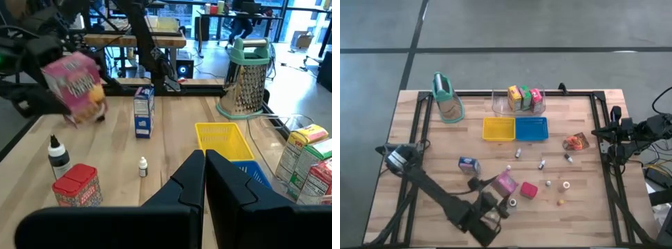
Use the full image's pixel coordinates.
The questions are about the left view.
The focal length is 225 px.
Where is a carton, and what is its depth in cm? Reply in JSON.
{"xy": [75, 86], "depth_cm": 37.9}
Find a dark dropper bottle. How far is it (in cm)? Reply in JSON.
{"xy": [55, 158], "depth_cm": 41.4}
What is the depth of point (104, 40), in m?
1.617
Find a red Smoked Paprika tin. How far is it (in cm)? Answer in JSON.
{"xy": [77, 186], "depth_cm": 35.7}
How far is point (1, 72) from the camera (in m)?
0.408
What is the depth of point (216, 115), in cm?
74.8
